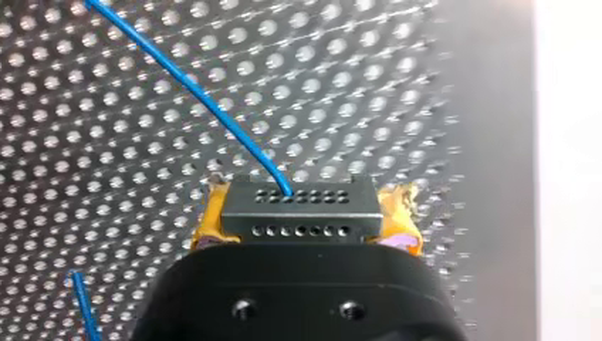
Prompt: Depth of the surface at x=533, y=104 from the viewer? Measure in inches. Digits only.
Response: 10.3

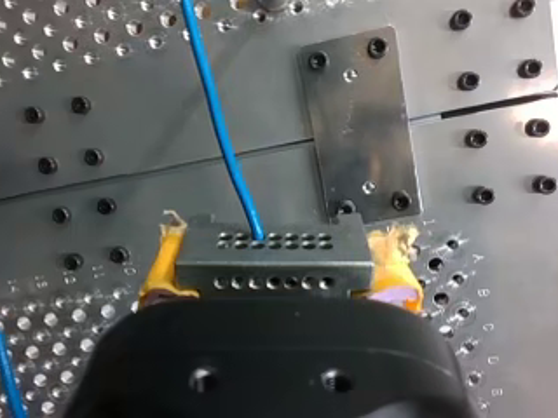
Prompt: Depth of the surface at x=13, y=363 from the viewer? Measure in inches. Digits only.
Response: 13.6

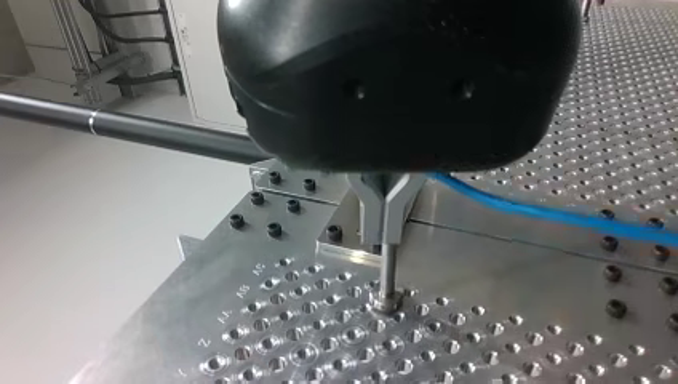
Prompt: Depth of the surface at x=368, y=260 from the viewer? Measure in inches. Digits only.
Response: 12.2

